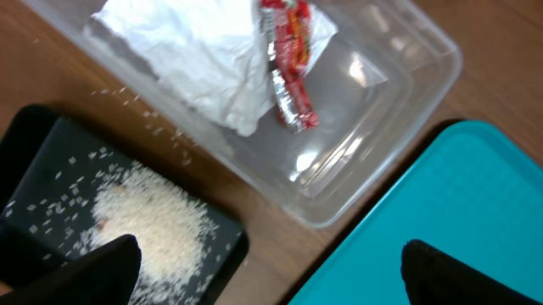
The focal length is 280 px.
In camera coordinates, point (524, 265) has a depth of 33.8 cm.
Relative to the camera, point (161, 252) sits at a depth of 32.2 cm.
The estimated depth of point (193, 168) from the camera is 31.9 cm.
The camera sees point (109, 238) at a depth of 31.9 cm.
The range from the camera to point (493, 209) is 33.1 cm.
